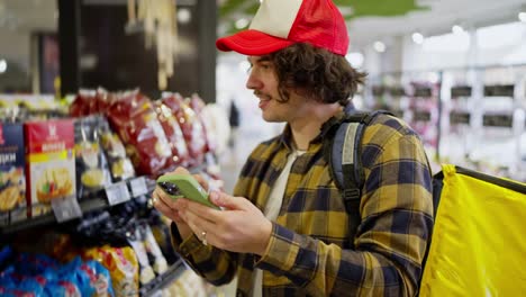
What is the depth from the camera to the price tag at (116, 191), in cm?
166.8
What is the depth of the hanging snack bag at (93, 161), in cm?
162.5
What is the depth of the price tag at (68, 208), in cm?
144.6
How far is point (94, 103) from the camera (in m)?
2.066
